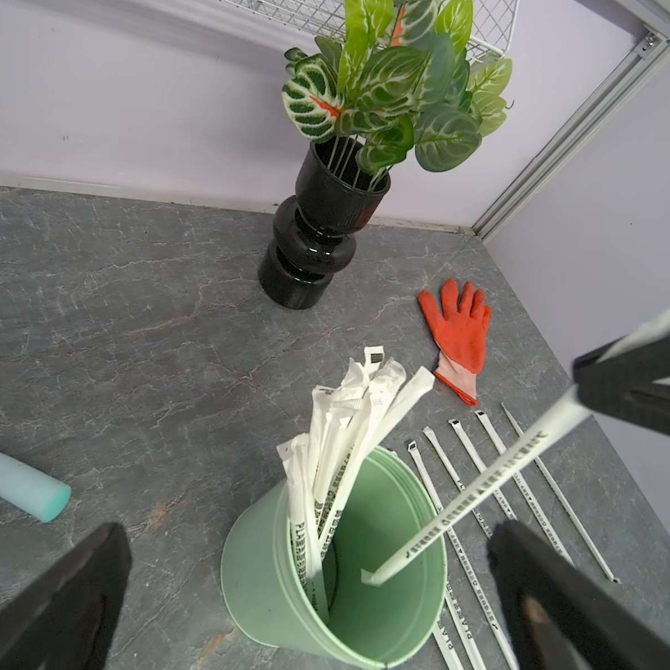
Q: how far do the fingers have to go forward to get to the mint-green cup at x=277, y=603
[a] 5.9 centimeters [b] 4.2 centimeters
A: [a]
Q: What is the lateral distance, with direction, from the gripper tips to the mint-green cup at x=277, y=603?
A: 1.4 centimeters to the left.
